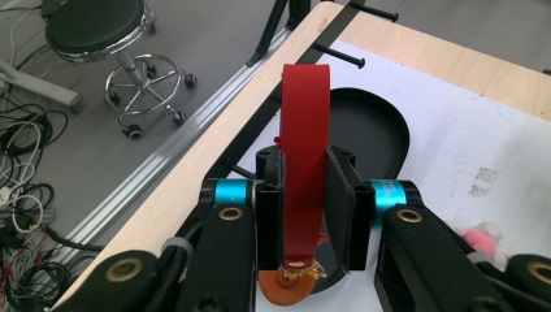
Along the camera's viewing axis, the point at <267, 135> is 0.430m out.
Along the camera's viewing axis, the point at <208, 105> is 1.236m out.
Along the camera's viewing axis, the point at <134, 167> is 1.129m out.
Along the camera's viewing axis, the point at <176, 251> is 0.066m out.
Along the camera's viewing axis, the point at <389, 72> is 0.471m out.
Along the camera's viewing axis, the point at <152, 78> is 1.284m out.
